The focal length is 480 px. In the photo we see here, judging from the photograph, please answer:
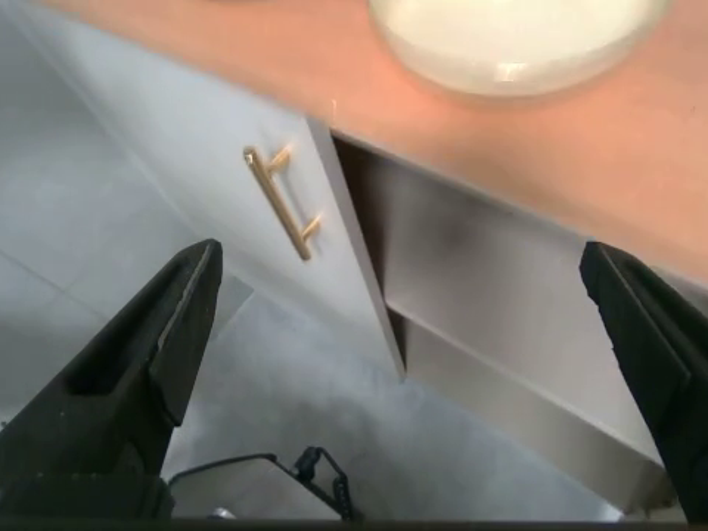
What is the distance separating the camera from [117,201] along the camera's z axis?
0.756 metres

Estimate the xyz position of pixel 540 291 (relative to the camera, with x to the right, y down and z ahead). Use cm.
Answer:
(21.8, 3.0, 55.9)

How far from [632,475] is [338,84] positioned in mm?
714

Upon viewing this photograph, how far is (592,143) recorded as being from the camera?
0.210m

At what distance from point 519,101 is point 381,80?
0.248 ft

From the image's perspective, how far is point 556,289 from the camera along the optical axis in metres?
0.556

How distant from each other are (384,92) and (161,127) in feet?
1.168

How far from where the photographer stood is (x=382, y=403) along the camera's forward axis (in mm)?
906

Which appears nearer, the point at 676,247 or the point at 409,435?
the point at 676,247

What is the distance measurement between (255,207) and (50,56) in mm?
299

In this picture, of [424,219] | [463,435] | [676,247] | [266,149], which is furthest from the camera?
[463,435]

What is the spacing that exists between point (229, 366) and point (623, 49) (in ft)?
3.087

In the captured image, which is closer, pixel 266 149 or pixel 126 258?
pixel 266 149

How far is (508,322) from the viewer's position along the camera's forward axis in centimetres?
55.4

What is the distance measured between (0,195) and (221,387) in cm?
53.4

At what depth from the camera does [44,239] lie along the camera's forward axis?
2.306 feet

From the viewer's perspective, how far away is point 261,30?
0.301 metres

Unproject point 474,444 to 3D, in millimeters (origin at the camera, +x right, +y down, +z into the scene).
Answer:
(210, 314, 838)

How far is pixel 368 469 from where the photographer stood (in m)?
0.858

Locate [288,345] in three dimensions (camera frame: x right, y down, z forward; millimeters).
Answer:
(-135, 165, 1000)

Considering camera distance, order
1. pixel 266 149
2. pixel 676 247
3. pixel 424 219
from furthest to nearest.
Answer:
pixel 424 219 → pixel 266 149 → pixel 676 247

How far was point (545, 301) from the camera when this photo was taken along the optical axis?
553 mm

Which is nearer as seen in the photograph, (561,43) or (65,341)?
(561,43)
